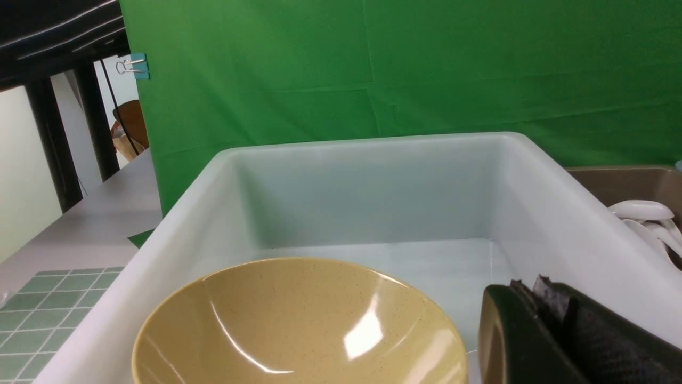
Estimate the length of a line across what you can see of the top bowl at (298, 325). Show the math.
Physical size ≈ 22.1 cm
Edges: (146, 320), (450, 320)
Apparent size = 450 - 146 = 304 px
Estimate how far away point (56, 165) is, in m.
0.972
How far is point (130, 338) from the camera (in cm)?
33.2
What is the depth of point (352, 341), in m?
0.411
